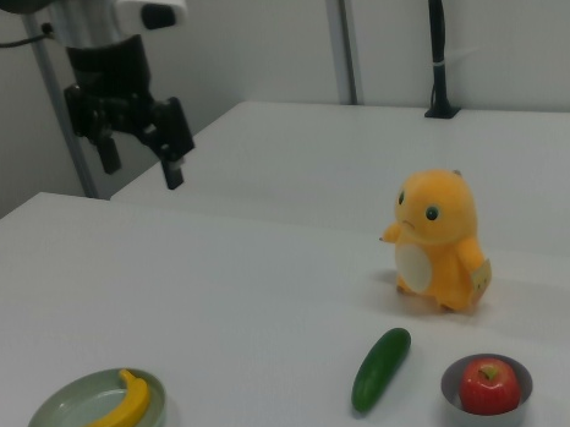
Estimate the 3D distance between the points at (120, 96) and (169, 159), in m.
0.084
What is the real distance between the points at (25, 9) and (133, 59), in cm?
13.4
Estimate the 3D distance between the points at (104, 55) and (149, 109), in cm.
7.0
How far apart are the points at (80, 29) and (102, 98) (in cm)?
7.3
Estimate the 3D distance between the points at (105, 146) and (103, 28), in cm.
17.3
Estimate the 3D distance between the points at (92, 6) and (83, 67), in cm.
6.8
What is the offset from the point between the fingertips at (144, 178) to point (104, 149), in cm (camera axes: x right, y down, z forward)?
-4.5, -3.1, -0.5
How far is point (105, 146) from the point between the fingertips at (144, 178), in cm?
5.6
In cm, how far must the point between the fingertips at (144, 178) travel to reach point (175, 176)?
5.8
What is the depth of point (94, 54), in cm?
73.0
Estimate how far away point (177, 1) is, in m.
0.722
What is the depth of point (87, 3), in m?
0.683
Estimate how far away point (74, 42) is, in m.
0.708
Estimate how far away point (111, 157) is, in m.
0.856
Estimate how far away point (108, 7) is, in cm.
69.4
